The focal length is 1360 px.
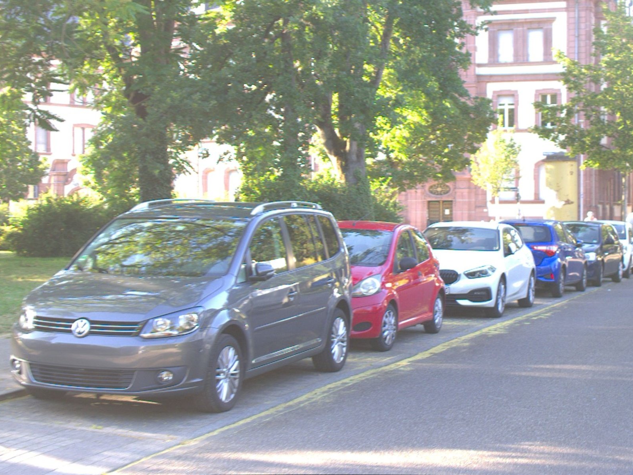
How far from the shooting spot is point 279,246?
1284 centimetres

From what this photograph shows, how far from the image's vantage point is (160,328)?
403 inches

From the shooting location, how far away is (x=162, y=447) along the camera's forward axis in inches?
372

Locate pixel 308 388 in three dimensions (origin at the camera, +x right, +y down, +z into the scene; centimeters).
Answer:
(-7, 135, 1219)

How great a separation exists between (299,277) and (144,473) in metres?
3.75

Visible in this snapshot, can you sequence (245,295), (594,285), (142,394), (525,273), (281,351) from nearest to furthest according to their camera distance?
(142,394) → (245,295) → (281,351) → (525,273) → (594,285)

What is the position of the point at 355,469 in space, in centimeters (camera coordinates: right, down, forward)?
(24, 144, 847)

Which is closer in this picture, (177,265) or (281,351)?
(281,351)

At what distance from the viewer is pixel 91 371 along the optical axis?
10.1 m

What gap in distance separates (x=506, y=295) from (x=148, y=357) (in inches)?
445

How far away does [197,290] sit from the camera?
35.1 ft

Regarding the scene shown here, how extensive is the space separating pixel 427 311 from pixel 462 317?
4.31m

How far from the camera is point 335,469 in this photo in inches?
334

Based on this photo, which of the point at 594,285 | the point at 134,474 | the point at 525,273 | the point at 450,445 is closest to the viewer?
the point at 134,474

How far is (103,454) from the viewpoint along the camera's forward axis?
29.9 ft

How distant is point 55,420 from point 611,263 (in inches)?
867

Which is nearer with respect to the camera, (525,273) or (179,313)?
(179,313)

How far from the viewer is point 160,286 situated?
1073cm

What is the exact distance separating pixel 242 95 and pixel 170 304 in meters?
18.2

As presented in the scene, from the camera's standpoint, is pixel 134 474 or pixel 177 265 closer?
pixel 134 474

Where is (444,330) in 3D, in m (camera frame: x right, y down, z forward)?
(1.66, 1.20, 17.60)

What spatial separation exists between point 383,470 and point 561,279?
17785 mm

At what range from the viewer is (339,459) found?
8805mm
